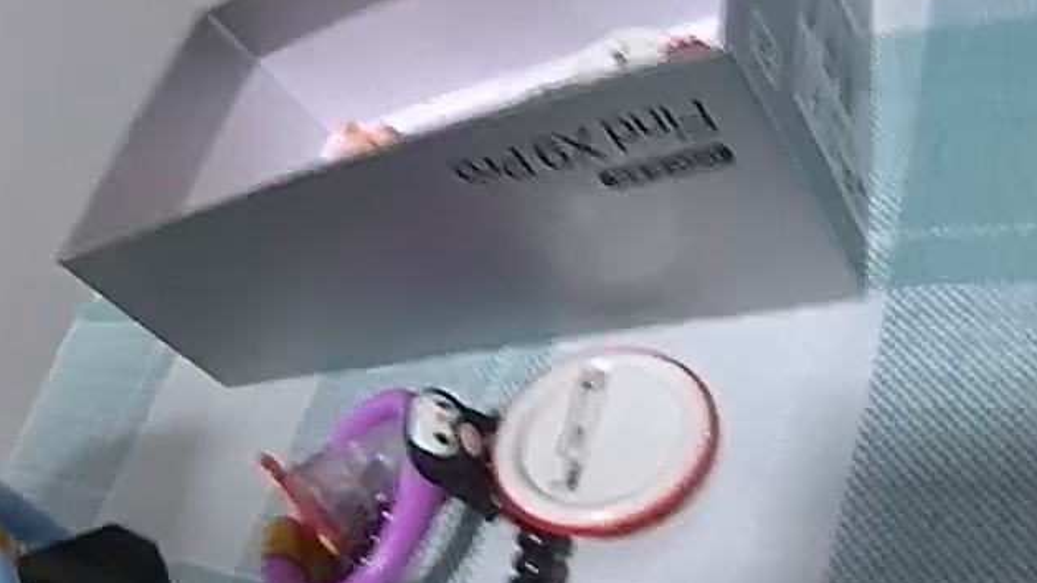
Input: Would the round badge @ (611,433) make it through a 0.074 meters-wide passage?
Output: Yes
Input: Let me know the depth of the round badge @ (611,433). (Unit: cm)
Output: 19.1 centimeters
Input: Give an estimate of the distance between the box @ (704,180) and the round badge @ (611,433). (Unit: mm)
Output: 53 millimeters
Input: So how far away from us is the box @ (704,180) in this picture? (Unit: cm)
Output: 16.2 centimeters
